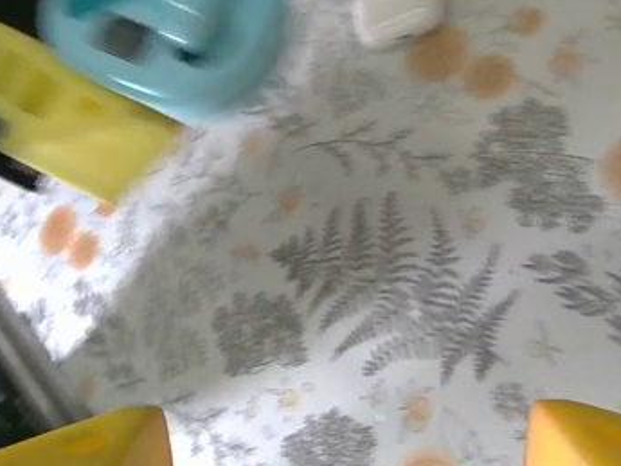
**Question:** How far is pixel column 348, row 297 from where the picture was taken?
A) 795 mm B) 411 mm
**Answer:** B

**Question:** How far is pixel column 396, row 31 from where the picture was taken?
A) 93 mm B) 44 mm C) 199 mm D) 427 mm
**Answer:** D

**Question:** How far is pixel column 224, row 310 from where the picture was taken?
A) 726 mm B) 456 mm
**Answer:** B

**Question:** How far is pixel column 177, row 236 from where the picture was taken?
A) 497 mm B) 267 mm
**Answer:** A

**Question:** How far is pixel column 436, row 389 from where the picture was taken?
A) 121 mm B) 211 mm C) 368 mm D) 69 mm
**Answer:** C

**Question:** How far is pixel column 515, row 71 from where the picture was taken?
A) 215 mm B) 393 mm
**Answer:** B

